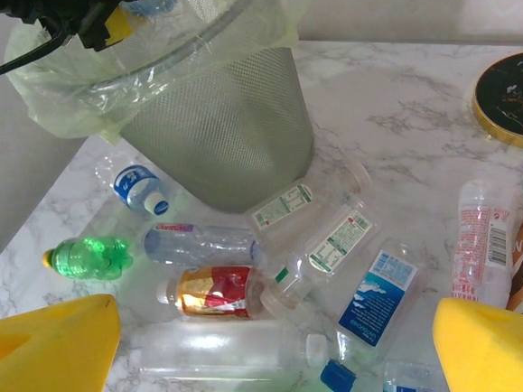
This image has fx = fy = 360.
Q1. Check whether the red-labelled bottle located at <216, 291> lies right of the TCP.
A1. Nope.

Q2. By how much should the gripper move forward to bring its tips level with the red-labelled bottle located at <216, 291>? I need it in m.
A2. 0.243

